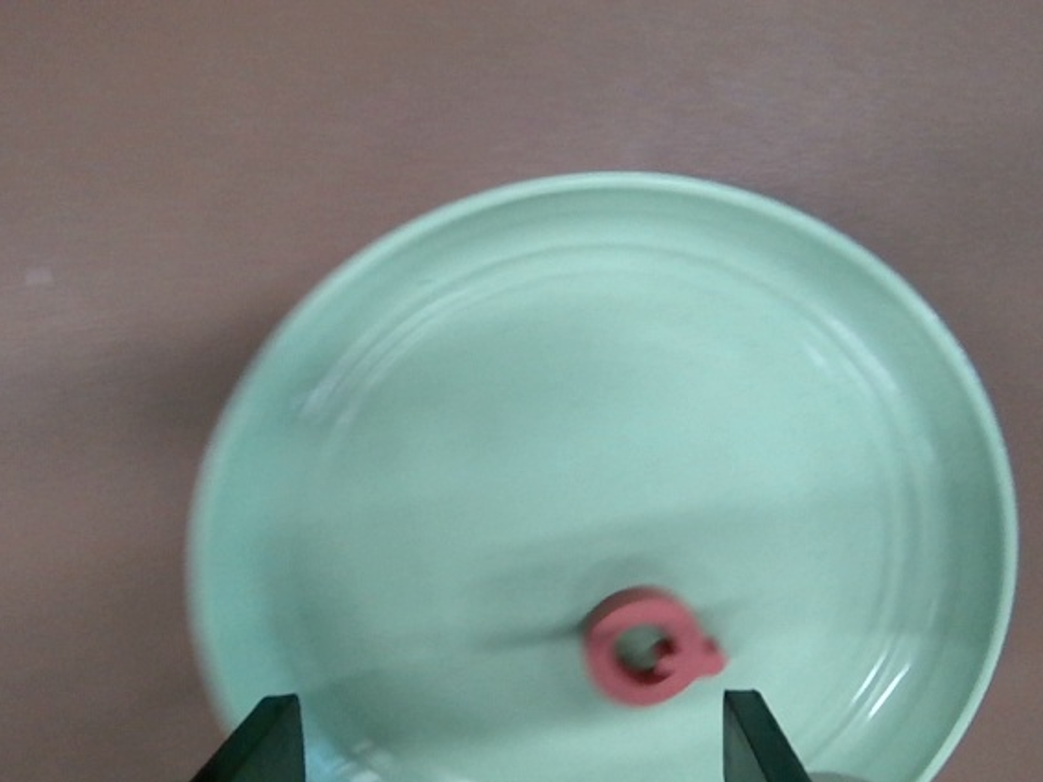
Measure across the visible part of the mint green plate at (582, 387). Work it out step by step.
True size ≈ 19.3 cm
Edge pixels: (194, 528), (1014, 528)
Size in the image = 1014 − 194 = 820 px
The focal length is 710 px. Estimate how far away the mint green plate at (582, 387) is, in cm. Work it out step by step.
Distance = focal length × true size ÷ size in the image = 710 × 19.3 ÷ 820 = 16.7 cm
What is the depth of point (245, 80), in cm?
16.5
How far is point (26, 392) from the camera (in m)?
0.180
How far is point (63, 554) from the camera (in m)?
0.191
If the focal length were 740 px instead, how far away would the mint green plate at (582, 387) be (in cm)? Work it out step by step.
Distance = focal length × true size ÷ size in the image = 740 × 19.3 ÷ 820 = 17.4 cm
